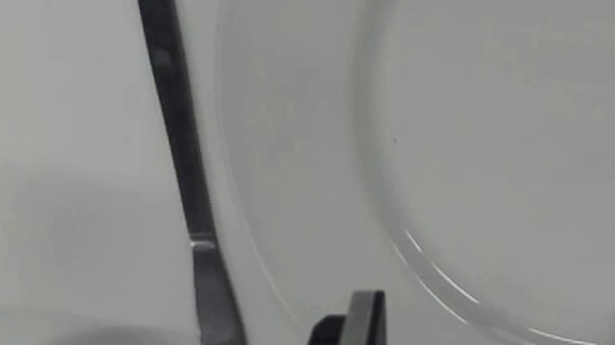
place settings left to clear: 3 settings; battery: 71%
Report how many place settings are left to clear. 3 settings
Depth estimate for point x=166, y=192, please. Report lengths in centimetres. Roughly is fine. 28 centimetres
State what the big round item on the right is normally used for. Serving or holding food
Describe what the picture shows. A close view from above shows part of a round white plate with a long, dark, knife-like utensil beside it on a pale surface, and a dark gripper part at the bottom edge.
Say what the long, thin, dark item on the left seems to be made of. It seems to be made of metal.
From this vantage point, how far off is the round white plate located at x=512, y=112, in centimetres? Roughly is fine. 24 centimetres
